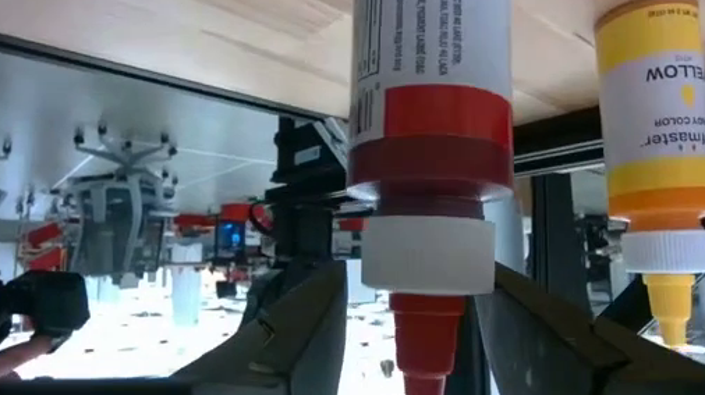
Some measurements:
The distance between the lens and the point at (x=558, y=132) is 10.7 in.
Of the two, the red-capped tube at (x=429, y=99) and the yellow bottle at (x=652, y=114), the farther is the yellow bottle.
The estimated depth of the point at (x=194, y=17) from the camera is 6.4 in.
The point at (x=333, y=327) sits 3.3 in from the camera.
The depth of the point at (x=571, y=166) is 11.3 in.
